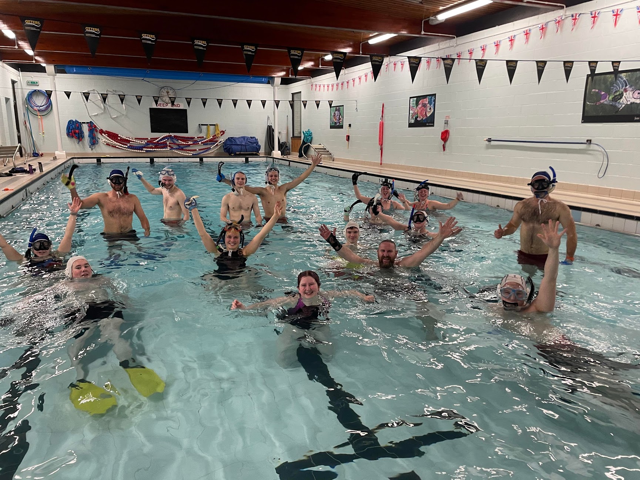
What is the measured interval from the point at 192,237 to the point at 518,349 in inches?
199

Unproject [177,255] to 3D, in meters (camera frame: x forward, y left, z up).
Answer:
(6.00, 1.98, -0.22)

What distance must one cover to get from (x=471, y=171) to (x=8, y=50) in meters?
16.6

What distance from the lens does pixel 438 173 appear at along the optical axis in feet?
44.4

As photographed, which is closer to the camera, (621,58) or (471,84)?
(621,58)

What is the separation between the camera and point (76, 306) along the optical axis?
13.3 feet

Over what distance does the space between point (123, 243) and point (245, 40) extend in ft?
25.4

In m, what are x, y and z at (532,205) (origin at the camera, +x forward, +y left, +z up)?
(5.05, -2.47, 0.40)

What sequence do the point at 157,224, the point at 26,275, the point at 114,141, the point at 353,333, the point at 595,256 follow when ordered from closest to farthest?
the point at 353,333 → the point at 26,275 → the point at 595,256 → the point at 157,224 → the point at 114,141

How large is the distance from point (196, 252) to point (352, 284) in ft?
8.19

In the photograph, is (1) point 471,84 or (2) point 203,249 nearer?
(2) point 203,249

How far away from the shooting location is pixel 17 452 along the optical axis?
238 centimetres

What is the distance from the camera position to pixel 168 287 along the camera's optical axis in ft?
16.1

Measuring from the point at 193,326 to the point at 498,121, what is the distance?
9.88 metres

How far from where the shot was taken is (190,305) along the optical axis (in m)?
4.38

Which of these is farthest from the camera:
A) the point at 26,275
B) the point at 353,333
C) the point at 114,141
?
the point at 114,141

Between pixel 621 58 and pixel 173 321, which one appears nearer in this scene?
pixel 173 321

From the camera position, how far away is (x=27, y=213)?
8.69 meters

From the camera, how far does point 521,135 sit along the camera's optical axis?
10.4m

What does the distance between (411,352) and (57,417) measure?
2.53m

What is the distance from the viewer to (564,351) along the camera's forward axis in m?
3.35

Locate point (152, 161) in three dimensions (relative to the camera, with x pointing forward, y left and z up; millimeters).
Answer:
(20828, 8044, 3773)

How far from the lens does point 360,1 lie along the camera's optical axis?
908 centimetres
